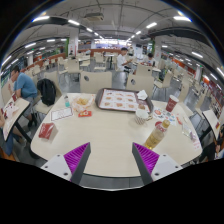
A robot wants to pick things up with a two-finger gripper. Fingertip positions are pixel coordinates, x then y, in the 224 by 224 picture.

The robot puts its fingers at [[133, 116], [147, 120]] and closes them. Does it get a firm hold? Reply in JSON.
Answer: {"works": true}

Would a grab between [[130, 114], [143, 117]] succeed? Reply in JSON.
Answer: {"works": false, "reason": "finger_hits_object"}

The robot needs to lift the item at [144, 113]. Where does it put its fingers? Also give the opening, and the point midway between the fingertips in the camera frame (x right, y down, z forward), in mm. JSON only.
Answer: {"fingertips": [[134, 114], [147, 120]], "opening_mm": 90, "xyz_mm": [173, 38, 519]}

